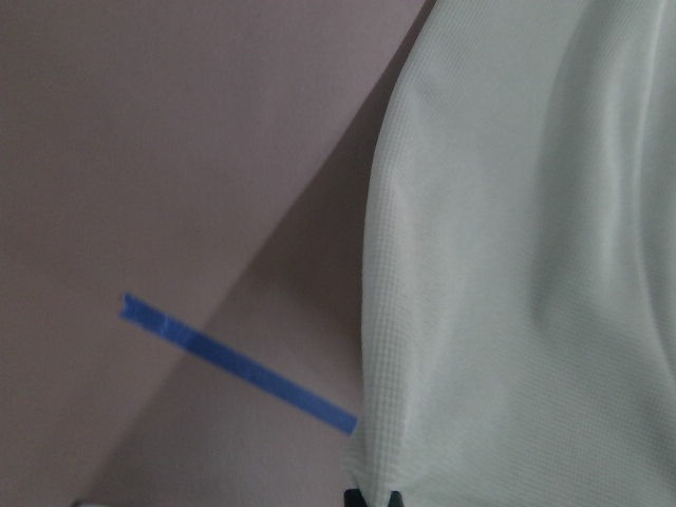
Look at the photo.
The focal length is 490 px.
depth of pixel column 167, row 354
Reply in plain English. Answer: It's 20.3 cm away.
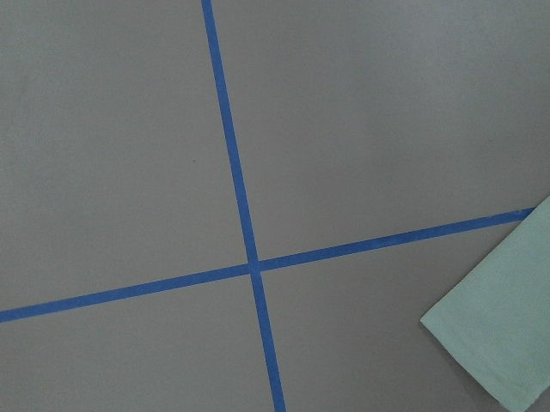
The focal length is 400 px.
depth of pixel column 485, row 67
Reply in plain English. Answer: It's 41.4 cm away.
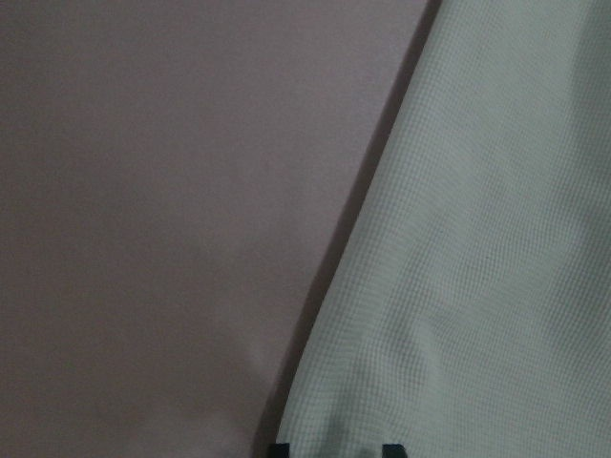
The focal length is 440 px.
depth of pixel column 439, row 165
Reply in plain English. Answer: It's 19.0 cm away.
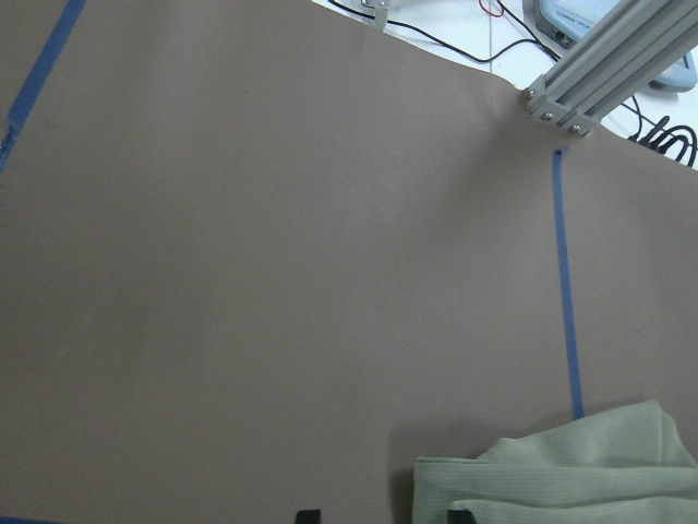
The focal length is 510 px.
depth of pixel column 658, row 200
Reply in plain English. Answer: It's 49.9 cm away.
